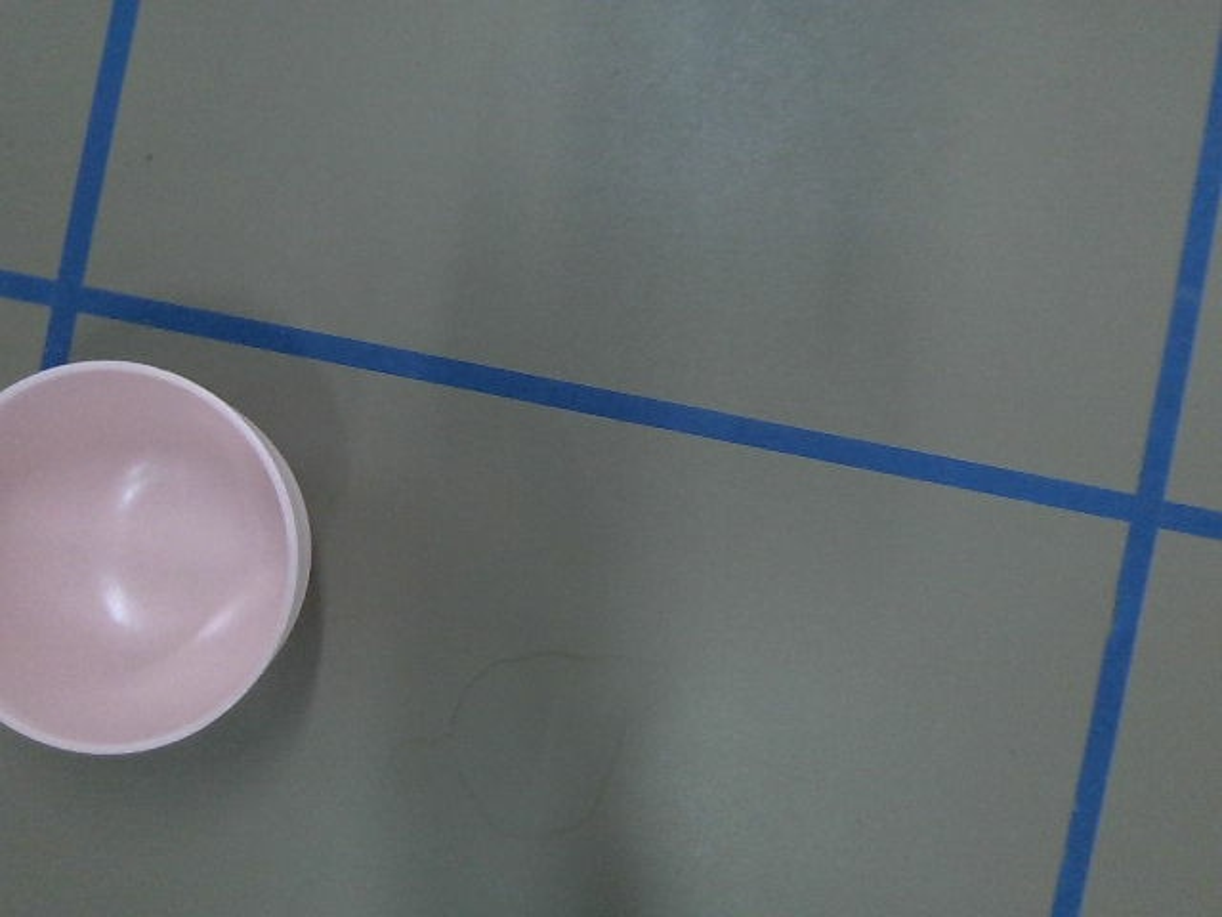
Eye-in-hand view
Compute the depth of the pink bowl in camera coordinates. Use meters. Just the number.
0.322
